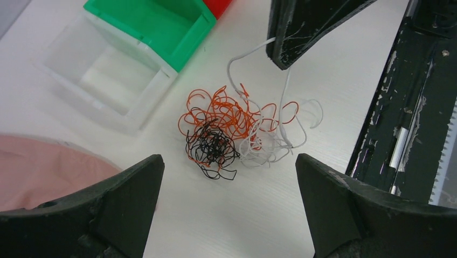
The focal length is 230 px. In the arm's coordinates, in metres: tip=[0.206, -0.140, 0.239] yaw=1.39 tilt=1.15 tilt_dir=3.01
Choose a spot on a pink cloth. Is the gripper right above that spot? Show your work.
Pink cloth: pixel (48, 170)
Going straight down, the gripper lands at: (246, 178)
Gap right in the image: about -0.299 m
Gap up in the image: about 0.010 m
Image right, in the arm's axes = (cos(yaw), sin(yaw)) = (cos(1.39), sin(1.39)) = (0.180, 0.984)
Image up, in the arm's axes = (-sin(yaw), cos(yaw)) = (-0.984, 0.180)
Move = gap right * image right + gap up * image up = -0.299 * (0.180, 0.984) + 0.010 * (-0.984, 0.180) = (-0.064, -0.292) m
New position = tip + move = (0.206, -0.140) + (-0.064, -0.292) = (0.142, -0.432) m
Length of the move = sqrt((-0.064)^2 + (-0.292)^2) = 0.299 m
Lined up (within 0.02 m)? 0.299 >= 0.02, so no
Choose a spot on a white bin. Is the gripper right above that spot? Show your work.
White bin: pixel (100, 63)
Going straight down, the gripper lands at: (246, 178)
Gap right in the image: about -0.271 m
Gap up in the image: about 0.217 m
Image right, in the arm's axes = (cos(yaw), sin(yaw)) = (cos(1.39), sin(1.39)) = (0.180, 0.984)
Image up, in the arm's axes = (-sin(yaw), cos(yaw)) = (-0.984, 0.180)
Move = gap right * image right + gap up * image up = -0.271 * (0.180, 0.984) + 0.217 * (-0.984, 0.180) = (-0.262, -0.228) m
New position = tip + move = (0.206, -0.140) + (-0.262, -0.228) = (-0.056, -0.368) m
Length of the move = sqrt((-0.262)^2 + (-0.228)^2) = 0.347 m
Lined up (within 0.02 m)? 0.347 >= 0.02, so no
